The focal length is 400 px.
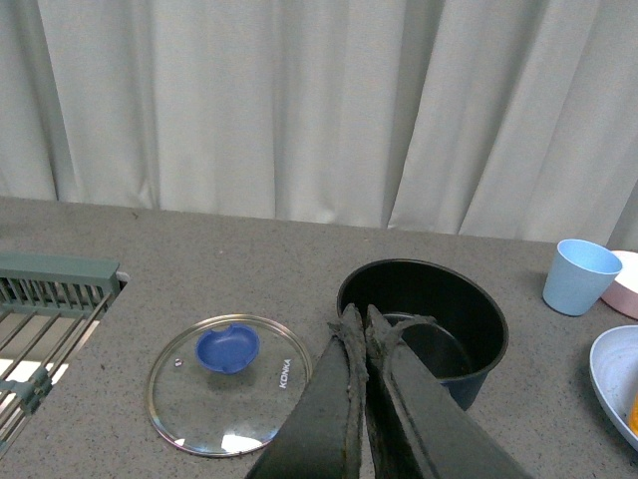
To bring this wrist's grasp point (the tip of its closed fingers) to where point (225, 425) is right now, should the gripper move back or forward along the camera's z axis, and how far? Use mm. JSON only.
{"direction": "forward", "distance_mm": 266}

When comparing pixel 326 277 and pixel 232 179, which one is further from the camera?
pixel 232 179

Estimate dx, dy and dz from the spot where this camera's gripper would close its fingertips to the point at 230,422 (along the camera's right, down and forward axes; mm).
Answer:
(-92, 147, 269)

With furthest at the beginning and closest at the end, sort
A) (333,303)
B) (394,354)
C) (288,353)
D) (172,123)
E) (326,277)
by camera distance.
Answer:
(172,123)
(326,277)
(333,303)
(288,353)
(394,354)

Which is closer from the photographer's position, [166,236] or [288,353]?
[288,353]

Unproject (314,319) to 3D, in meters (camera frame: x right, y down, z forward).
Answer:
(-0.005, 0.092, 0.496)

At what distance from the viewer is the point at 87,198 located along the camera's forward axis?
2.284ft

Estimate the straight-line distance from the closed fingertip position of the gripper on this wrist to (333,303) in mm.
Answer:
426

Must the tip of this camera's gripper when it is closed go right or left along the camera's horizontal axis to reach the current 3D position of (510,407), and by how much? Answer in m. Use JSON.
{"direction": "right", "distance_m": 0.188}

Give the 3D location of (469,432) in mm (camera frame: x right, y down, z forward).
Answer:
(24, 29, 62)

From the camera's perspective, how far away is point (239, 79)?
1.856 feet

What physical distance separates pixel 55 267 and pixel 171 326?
0.710 feet

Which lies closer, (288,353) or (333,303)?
(288,353)

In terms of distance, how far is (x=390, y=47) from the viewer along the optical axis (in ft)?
1.727

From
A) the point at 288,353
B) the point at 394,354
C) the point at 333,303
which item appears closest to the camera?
the point at 394,354

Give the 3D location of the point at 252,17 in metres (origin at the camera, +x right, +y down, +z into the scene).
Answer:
(-0.087, -0.302, 0.524)

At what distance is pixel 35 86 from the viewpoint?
612 millimetres

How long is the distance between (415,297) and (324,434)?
1.451 ft

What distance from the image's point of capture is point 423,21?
52.5 centimetres

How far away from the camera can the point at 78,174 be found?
66.6cm

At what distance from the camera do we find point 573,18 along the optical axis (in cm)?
50.2

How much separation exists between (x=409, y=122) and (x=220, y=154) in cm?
29.6

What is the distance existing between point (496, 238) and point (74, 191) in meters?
0.757

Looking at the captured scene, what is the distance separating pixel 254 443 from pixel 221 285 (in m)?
0.233

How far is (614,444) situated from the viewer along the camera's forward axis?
1.243 ft

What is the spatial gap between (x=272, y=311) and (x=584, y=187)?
53.4 cm

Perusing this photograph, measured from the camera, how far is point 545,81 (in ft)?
1.765
